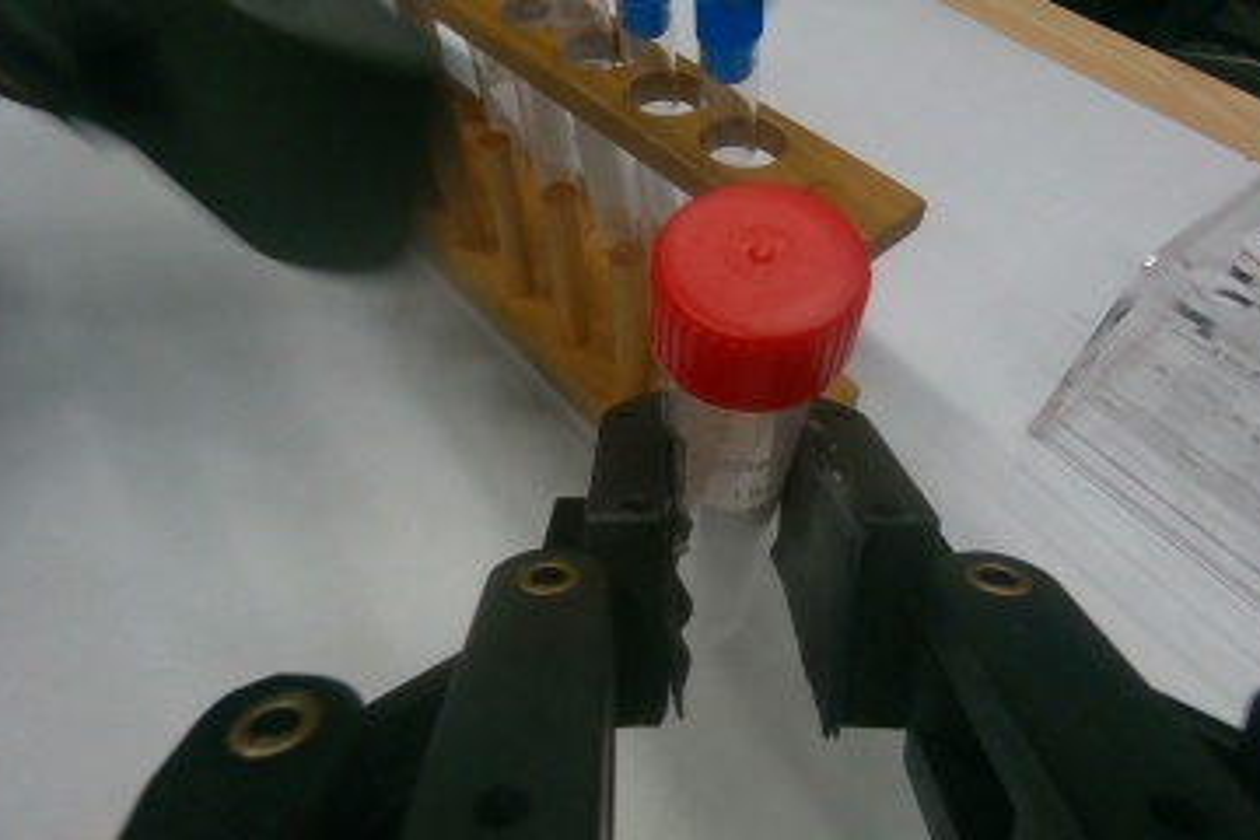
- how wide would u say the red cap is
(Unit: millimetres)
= 17
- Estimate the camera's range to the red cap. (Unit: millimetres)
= 59
